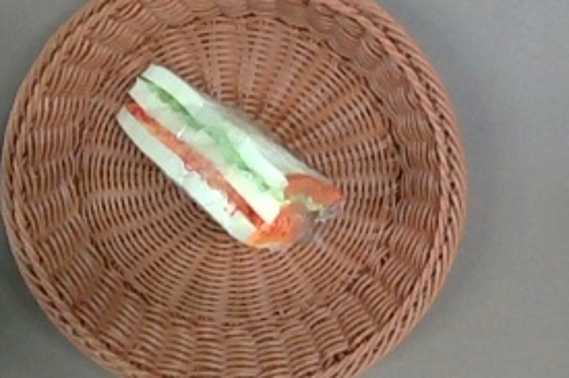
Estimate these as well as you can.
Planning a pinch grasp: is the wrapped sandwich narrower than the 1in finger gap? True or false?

false

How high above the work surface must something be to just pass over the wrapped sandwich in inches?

5.2in

